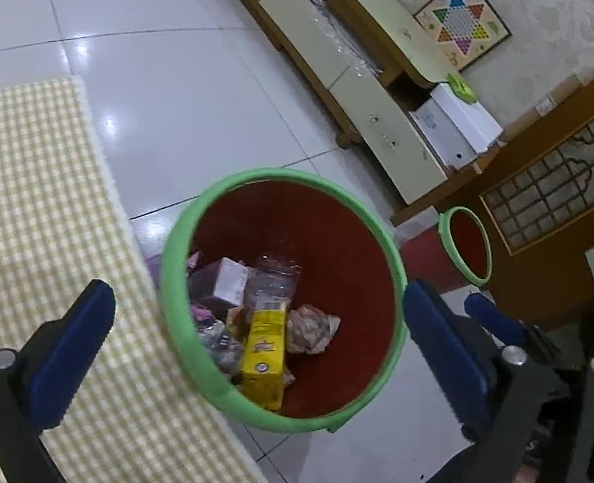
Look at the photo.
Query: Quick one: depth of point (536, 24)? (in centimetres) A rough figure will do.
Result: 89
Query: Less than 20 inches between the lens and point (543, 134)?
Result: No.
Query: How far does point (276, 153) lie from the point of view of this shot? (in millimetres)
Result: 1031
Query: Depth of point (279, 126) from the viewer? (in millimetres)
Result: 1080
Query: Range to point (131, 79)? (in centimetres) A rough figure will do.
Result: 83
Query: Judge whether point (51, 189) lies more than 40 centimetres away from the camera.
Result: No.
